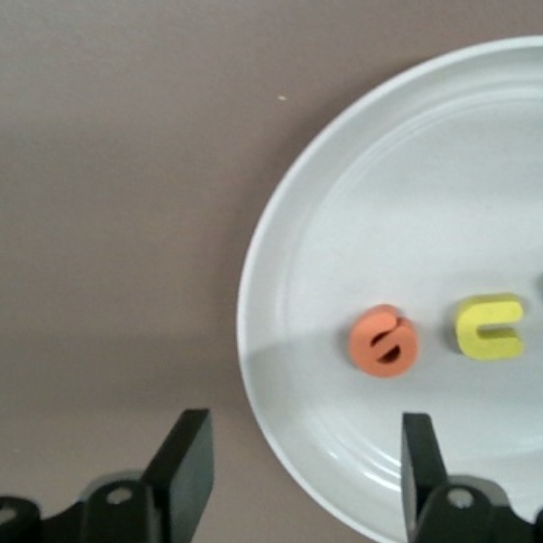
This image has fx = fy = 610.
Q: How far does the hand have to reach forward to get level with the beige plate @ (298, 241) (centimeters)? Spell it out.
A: Five centimetres
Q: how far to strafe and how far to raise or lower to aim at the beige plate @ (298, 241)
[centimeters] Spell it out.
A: Left by one centimetre, then up by five centimetres
